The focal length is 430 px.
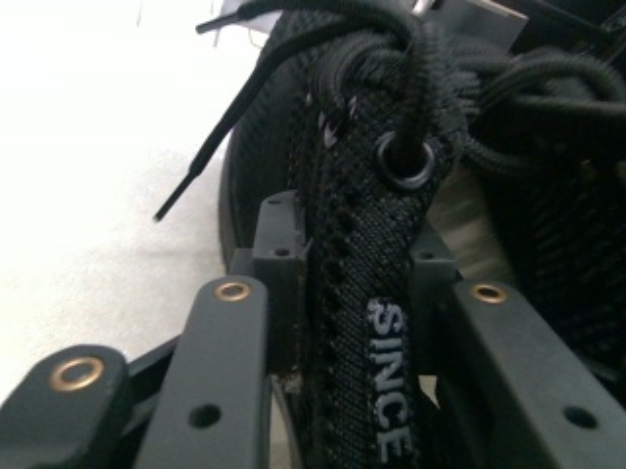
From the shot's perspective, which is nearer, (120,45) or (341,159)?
(341,159)

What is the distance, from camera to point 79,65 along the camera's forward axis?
19.85 inches

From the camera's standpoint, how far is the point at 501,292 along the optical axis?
0.076 metres

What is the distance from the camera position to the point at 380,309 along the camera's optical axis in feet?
0.259

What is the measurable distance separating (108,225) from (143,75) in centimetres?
25.2

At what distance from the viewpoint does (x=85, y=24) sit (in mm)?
562

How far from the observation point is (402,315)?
79 mm

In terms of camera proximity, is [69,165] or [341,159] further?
[69,165]

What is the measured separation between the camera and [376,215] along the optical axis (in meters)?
0.082

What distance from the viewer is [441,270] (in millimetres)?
82

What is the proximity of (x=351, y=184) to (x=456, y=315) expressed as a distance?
0.031 m

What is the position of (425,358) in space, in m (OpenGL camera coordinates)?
(0.021, -0.024, -0.081)

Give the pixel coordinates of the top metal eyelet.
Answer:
(405, 159)

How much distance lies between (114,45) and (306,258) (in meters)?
0.596

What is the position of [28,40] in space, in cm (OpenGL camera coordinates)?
(-34.0, 23.3, -50.0)

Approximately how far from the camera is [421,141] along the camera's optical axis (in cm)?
8.0

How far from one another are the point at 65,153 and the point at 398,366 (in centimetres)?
43.8

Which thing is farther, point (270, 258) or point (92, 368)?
point (270, 258)
